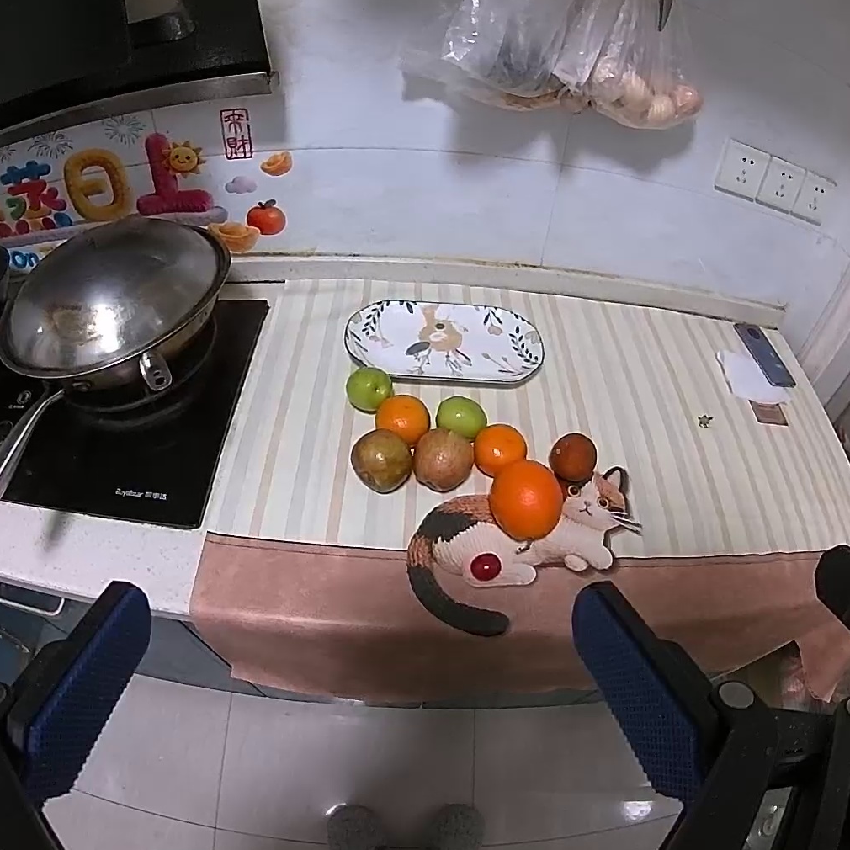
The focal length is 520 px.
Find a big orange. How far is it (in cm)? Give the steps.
Position in the image: (526, 498)
Endpoints: (499, 527), (553, 473)
Apparent span = √((553 - 499)² + (527 - 473)²) = 76 px
Actual span ≈ 7.8 cm
Distance = focal length · actual span / apparent span = 520 · 7.8 / 76 = 53.4 cm
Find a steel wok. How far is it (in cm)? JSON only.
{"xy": [112, 309], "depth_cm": 50.8}
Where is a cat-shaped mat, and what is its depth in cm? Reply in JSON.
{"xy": [523, 549], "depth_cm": 52.3}
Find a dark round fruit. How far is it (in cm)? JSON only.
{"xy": [572, 456], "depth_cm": 55.0}
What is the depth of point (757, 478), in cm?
56.3
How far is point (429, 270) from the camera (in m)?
0.799
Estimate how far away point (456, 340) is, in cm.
72.1
